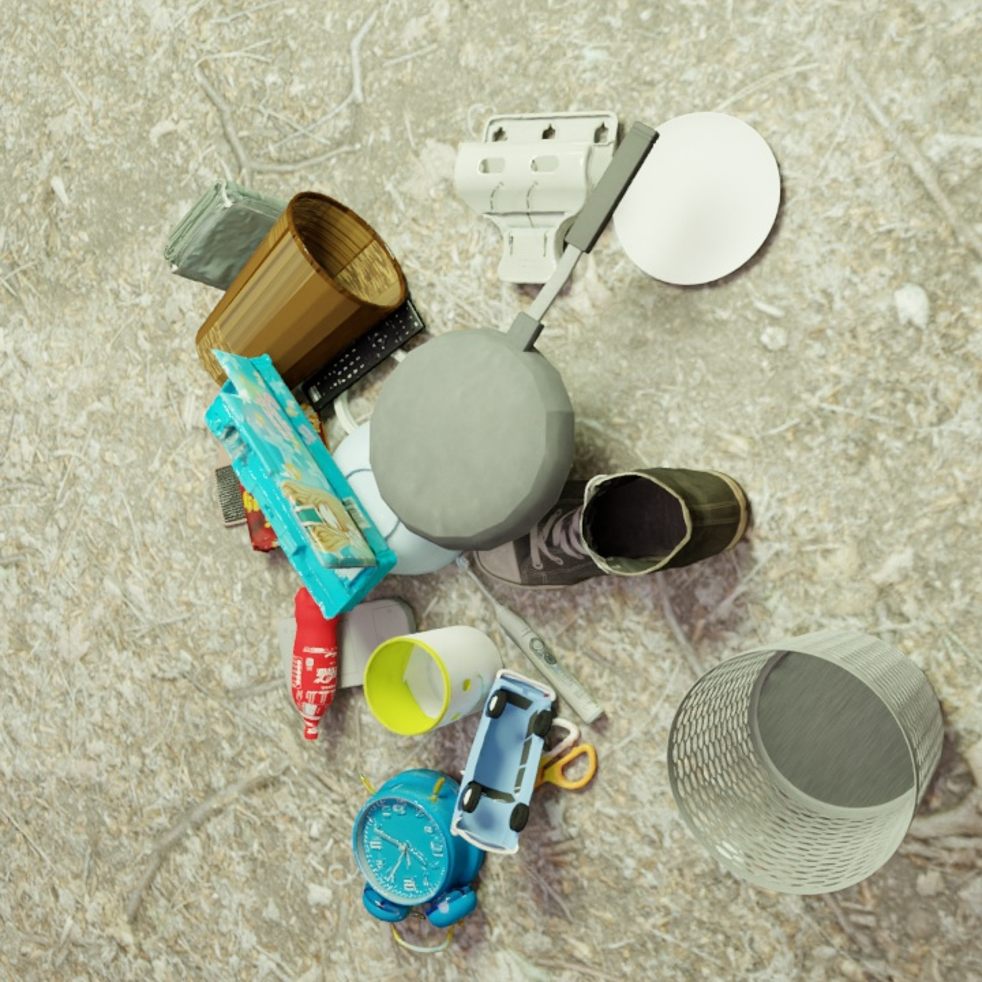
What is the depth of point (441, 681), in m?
1.037
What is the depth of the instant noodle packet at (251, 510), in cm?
120.0
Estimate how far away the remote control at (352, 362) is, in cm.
114.9
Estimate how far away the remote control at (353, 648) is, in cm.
117.7
